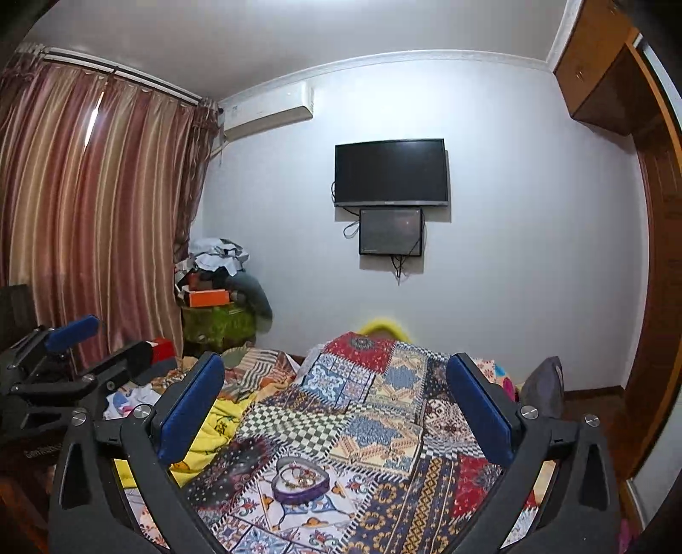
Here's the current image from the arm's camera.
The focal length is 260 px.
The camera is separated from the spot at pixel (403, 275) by 1.6 metres.
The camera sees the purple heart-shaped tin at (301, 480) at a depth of 0.4 metres.
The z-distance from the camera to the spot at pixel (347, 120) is 1.6 metres.
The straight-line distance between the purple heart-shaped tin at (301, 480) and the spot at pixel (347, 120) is 2.0 metres.
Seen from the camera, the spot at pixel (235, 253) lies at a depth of 1.8 metres.
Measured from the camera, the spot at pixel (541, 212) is 1.2 metres away.
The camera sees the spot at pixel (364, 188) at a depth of 1.6 metres.
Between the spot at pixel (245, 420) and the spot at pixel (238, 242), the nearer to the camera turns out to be the spot at pixel (245, 420).
